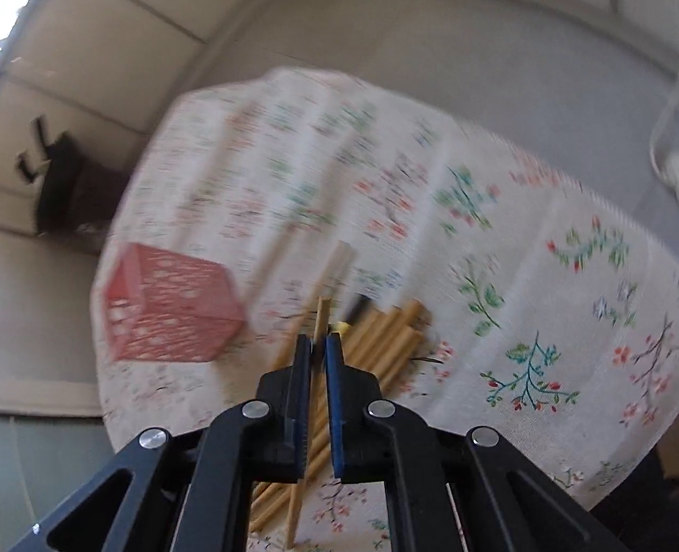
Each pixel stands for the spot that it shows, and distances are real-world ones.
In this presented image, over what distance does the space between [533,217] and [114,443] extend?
24.42 inches

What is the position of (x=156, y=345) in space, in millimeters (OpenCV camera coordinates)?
(-140, 55, 224)

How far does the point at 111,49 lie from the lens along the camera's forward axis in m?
0.694

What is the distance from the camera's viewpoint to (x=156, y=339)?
21.8cm

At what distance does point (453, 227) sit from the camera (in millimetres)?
193

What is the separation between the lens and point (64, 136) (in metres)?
0.665

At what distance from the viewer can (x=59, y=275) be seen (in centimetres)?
73.6

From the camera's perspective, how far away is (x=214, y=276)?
28.0cm

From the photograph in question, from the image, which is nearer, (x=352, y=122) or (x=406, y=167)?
(x=406, y=167)

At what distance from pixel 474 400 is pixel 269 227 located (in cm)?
20.5

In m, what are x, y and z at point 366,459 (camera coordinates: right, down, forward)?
(0.007, 0.042, 0.068)

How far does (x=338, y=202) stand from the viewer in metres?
0.242

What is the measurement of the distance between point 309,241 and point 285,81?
19.7cm

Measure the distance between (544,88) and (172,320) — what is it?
1.965 feet

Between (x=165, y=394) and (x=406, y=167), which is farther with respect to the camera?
(x=165, y=394)

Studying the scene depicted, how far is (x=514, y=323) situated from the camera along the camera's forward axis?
0.165m

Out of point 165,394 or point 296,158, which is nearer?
point 296,158
